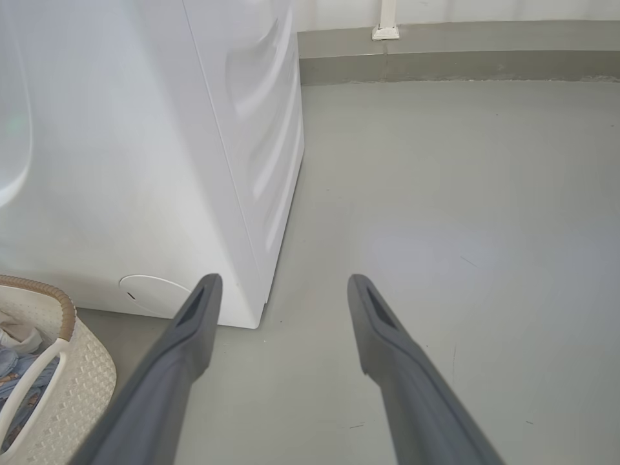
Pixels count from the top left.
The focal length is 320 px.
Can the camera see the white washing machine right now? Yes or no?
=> Yes.
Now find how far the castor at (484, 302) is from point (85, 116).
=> I can't spot any castor.
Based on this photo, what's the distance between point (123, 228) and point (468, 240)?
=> Close to 46 cm.
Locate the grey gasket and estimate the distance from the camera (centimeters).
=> The camera can't see the grey gasket from here.
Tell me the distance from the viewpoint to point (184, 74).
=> I'd estimate 18 cm.
